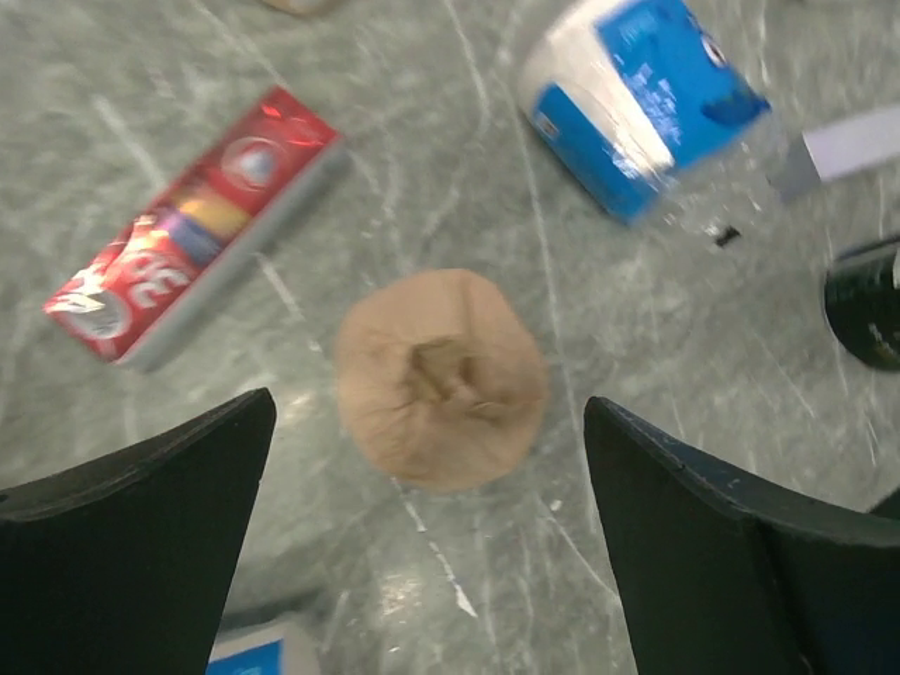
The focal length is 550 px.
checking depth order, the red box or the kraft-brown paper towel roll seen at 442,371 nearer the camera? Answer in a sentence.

Checking the red box against the kraft-brown paper towel roll seen at 442,371, the one with less depth is the kraft-brown paper towel roll.

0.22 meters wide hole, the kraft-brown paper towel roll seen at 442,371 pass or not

Yes

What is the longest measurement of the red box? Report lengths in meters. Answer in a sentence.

The physical length of the red box comes to roughly 0.193 meters.

